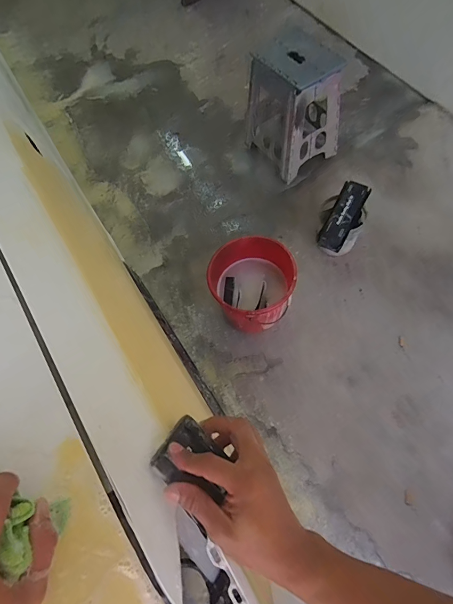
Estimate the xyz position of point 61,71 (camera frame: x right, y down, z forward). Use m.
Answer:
(-0.965, -1.344, 2.108)

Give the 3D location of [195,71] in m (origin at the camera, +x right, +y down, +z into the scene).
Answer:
(-0.172, -1.295, 2.027)

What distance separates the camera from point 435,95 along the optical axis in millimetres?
1817

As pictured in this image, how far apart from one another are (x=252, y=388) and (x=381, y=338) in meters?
0.47

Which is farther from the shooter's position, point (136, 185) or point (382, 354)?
point (136, 185)

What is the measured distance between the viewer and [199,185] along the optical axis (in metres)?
1.59

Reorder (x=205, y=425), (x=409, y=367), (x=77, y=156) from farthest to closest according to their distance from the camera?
(x=77, y=156)
(x=409, y=367)
(x=205, y=425)

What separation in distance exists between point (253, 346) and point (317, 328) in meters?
0.23

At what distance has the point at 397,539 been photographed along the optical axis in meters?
0.99

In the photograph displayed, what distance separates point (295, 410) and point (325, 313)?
14.17 inches

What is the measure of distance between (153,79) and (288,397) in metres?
1.82

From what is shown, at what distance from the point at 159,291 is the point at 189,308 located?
15.0cm

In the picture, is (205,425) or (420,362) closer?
(205,425)

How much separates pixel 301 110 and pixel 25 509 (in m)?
1.39

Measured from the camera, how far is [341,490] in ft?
3.45

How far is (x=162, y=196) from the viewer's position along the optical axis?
5.334 feet

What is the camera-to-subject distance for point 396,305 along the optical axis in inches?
51.05

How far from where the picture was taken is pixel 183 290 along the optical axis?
138.4 centimetres

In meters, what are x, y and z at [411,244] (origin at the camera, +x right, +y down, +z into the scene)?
(0.727, -0.226, 1.424)

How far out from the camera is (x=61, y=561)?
0.29 m

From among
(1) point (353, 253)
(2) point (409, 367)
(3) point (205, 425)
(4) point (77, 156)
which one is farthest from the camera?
(4) point (77, 156)

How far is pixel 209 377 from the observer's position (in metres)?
1.21
